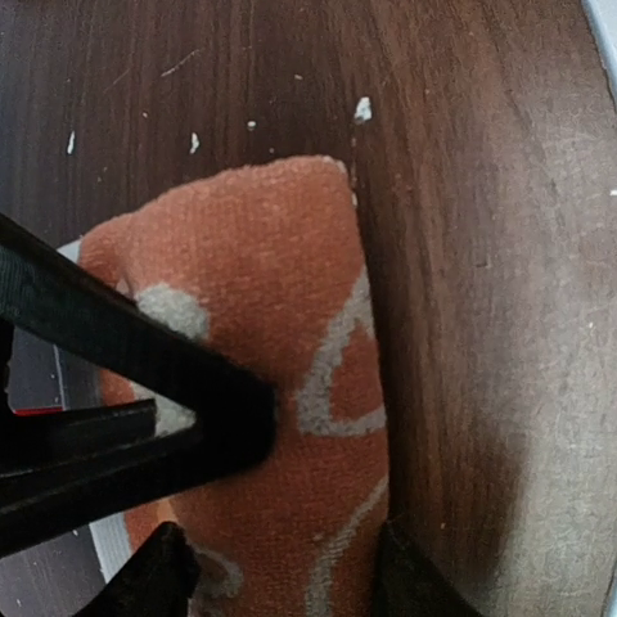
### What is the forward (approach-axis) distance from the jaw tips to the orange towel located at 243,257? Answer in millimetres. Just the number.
12

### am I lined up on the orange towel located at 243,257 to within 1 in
No

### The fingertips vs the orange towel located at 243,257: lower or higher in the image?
Lower

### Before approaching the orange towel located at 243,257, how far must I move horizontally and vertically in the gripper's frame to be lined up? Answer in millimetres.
left: 7 and up: 65

